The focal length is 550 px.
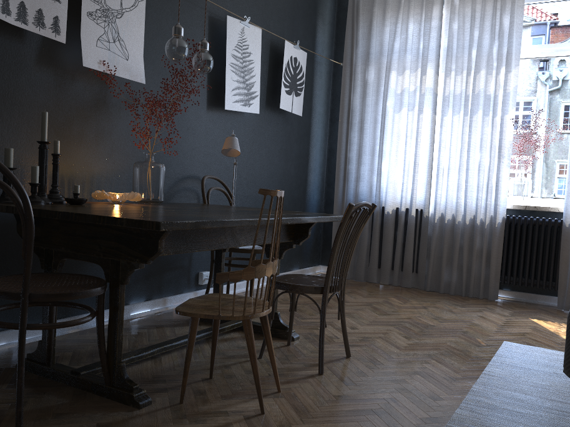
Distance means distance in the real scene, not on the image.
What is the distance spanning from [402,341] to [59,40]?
2.47 metres

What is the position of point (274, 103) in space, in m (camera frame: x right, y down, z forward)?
(-0.09, -0.94, 4.76)

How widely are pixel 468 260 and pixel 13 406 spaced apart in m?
3.91

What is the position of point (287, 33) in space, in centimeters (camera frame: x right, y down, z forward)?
(2, -158, 487)

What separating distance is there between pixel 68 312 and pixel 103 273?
0.31 meters

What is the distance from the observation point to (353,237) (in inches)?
108

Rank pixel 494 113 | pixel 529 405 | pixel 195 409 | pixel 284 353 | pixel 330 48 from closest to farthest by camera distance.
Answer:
1. pixel 195 409
2. pixel 529 405
3. pixel 284 353
4. pixel 494 113
5. pixel 330 48

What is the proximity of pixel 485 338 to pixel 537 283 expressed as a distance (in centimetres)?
150

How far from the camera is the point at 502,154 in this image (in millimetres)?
4724

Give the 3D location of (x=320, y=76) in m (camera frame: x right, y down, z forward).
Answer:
(0.35, -1.36, 5.50)

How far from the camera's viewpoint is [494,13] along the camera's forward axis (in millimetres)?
4738

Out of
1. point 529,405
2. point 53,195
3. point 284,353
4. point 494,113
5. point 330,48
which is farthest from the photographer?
point 330,48

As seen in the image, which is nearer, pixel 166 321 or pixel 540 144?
pixel 166 321

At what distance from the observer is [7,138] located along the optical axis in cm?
263

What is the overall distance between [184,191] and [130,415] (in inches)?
79.7

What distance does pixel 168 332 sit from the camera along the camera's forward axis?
313cm

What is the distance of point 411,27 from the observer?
17.0ft

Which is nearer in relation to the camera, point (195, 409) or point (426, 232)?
point (195, 409)

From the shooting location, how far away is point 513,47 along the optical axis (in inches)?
185

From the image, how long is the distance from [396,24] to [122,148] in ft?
10.2

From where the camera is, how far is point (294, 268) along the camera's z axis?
5.33 meters

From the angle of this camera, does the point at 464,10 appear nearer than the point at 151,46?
No

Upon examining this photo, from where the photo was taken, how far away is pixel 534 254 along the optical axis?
183 inches
